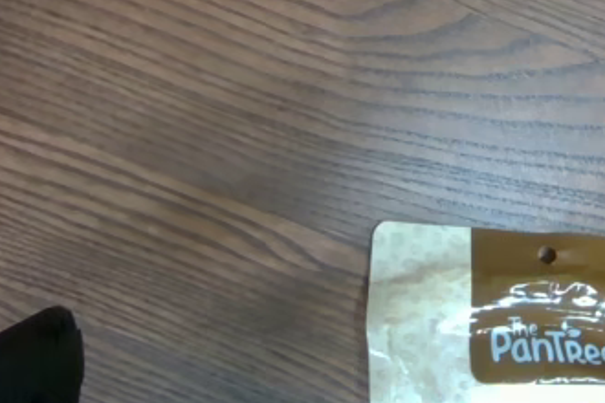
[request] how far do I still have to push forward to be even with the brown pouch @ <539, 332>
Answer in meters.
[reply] 0.114
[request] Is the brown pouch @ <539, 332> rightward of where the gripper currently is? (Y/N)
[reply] Y.
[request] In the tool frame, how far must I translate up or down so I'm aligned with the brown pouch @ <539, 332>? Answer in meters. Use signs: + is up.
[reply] -0.111
